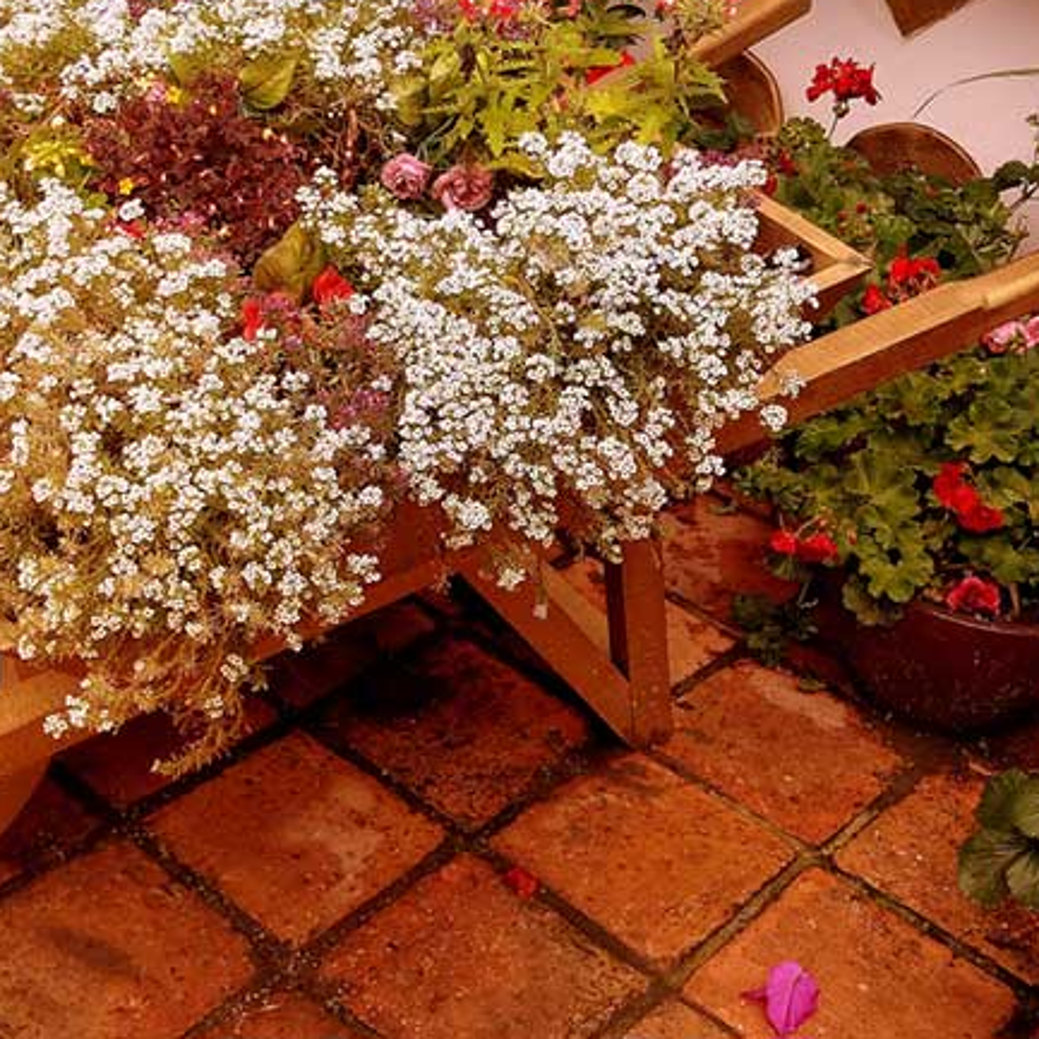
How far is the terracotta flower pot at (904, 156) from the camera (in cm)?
334.9
